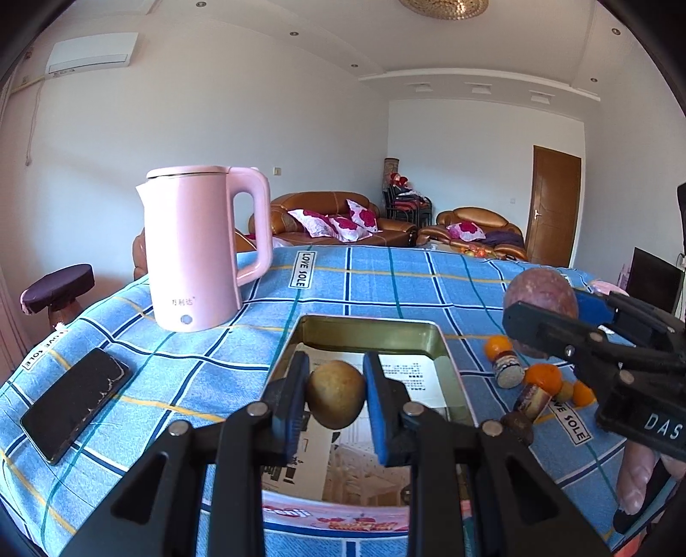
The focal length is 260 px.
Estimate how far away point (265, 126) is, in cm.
225.6
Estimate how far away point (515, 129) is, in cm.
279.8
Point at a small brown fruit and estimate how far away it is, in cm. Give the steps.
Position in the image: (334, 389)
Endpoints: (307, 380), (362, 408)
Size in the image = √((362 - 307)² + (408 - 380)²) = 62 px
Physical size ≈ 2.5 cm
Depth = focal length · physical size / size in the image = 260 · 2.5 / 62 = 10.5 cm
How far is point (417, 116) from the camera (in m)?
3.653
